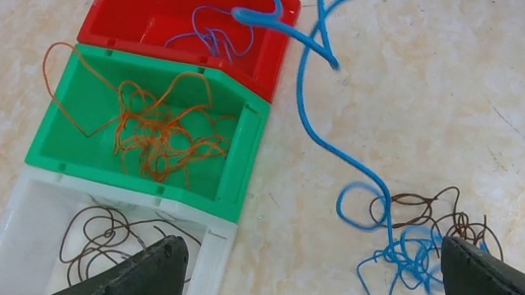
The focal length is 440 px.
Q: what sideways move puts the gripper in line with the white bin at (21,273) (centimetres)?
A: 25 centimetres left.
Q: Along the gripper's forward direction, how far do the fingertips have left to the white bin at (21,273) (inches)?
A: 4 inches.
